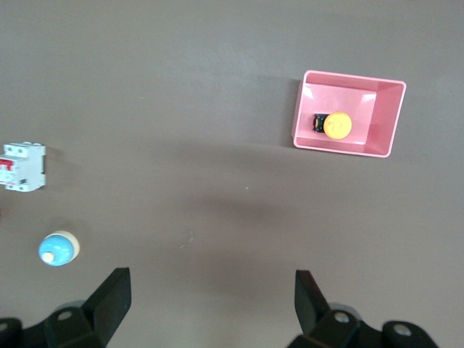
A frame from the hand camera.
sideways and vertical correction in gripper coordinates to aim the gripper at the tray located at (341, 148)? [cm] right 17.9 / up 6.8
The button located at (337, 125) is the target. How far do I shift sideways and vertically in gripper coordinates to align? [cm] right 15.8 / up 10.2
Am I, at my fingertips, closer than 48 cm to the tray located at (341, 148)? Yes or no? yes
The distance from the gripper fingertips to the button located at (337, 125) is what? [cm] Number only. 30.6
